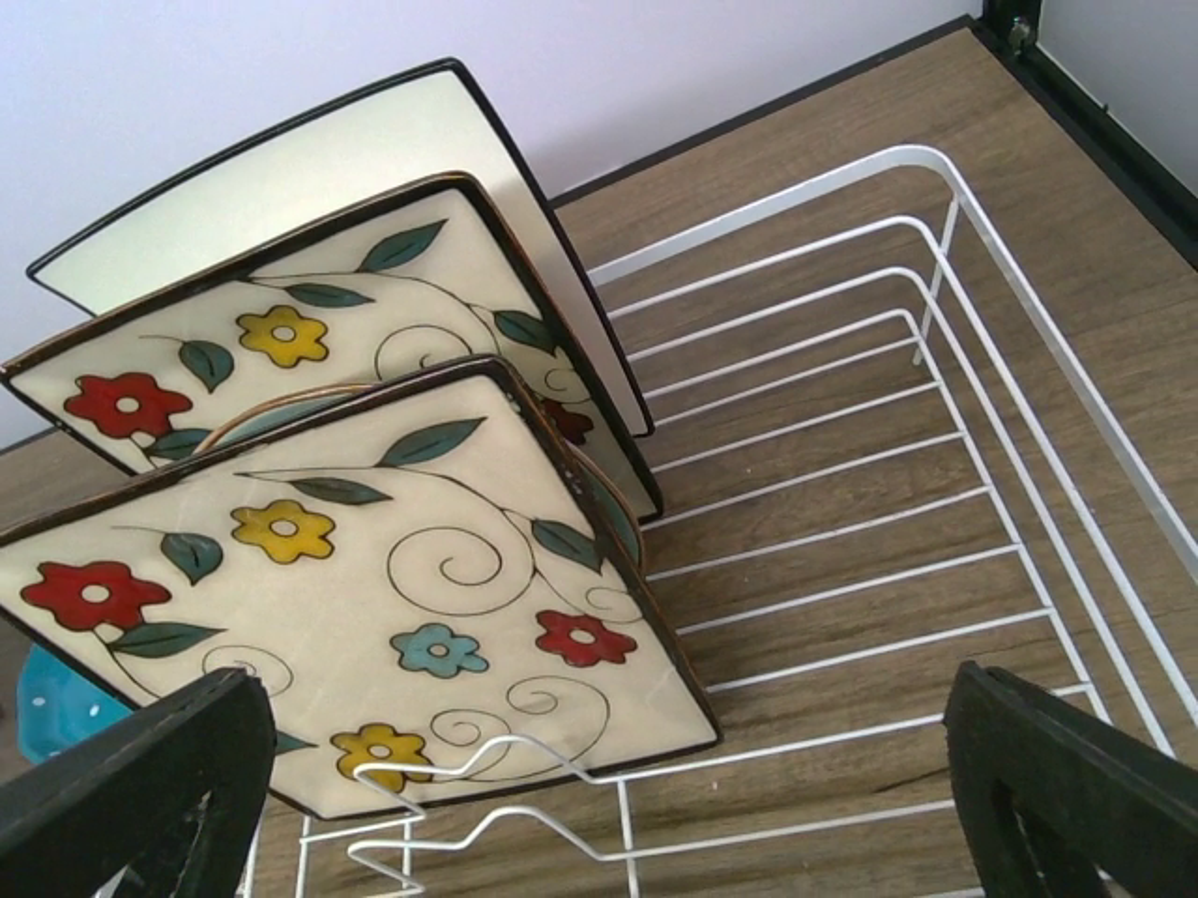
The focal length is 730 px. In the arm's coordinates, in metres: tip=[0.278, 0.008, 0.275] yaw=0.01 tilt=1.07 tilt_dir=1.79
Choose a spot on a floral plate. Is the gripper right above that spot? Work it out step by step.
Floral plate: at (405, 552)
Going straight down, the gripper lands at: (831, 868)
Gap right in the image ≈ -0.107 m
Gap up in the image ≈ 0.082 m
Image right, in the arm's axes = (cos(yaw), sin(yaw)) = (cos(0.01), sin(0.01)) = (1.000, 0.010)
Image up, in the arm's axes = (-sin(yaw), cos(yaw)) = (-0.010, 1.000)
Move = gap right × image right + gap up × image up = -0.107 × (1.000, 0.010) + 0.082 × (-0.010, 1.000) = (-0.108, 0.081) m
Target = tip + move = (0.278, 0.008) + (-0.108, 0.081) = (0.170, 0.089) m
Length of the move = √((-0.108)² + 0.081²) = 0.135 m
Lined up (within 0.02 m)? 0.135 ≥ 0.02, so no
